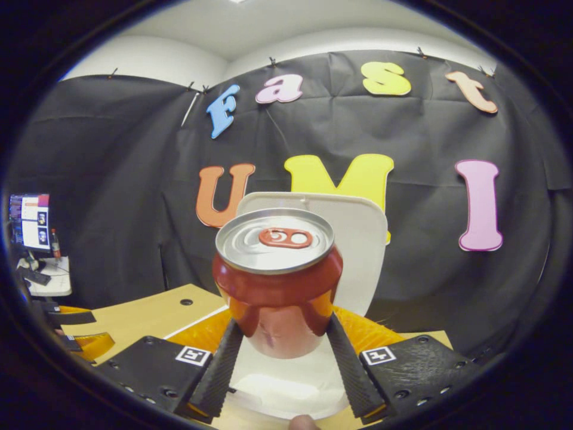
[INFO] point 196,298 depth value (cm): 68.7
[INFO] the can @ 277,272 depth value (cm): 6.8
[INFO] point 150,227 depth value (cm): 87.2
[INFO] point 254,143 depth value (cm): 72.4
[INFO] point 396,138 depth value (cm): 47.9
